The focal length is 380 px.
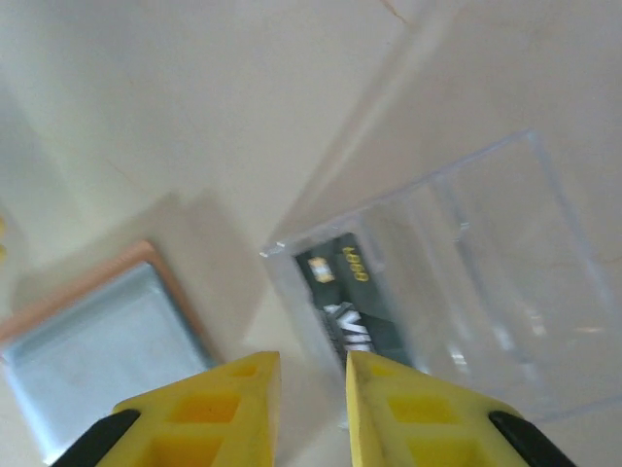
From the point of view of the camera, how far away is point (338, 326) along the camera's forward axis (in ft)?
0.57

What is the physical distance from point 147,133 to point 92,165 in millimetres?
35

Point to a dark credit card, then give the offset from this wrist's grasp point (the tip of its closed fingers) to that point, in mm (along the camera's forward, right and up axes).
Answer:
[350, 302], offset (71, 16, 4)

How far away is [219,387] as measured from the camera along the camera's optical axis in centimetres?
7.1

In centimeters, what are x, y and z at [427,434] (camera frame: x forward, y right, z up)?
(5.8, 1.8, -3.1)

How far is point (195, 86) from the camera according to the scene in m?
0.20

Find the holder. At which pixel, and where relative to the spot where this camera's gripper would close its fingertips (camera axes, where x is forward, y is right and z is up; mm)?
[87, 331], offset (99, -114, -16)

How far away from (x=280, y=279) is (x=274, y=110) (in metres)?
0.09

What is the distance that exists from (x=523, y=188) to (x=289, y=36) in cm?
14.3

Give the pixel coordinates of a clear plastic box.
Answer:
(457,273)

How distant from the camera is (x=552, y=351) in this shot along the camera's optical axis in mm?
194

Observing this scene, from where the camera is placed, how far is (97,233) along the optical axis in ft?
0.67

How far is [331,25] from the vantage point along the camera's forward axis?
0.20 metres

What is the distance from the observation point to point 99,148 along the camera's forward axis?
0.670ft

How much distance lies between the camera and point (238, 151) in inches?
7.88

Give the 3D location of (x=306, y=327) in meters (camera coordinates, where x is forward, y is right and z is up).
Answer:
(0.200, -0.001, -0.049)

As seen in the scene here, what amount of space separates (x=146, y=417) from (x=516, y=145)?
0.20m
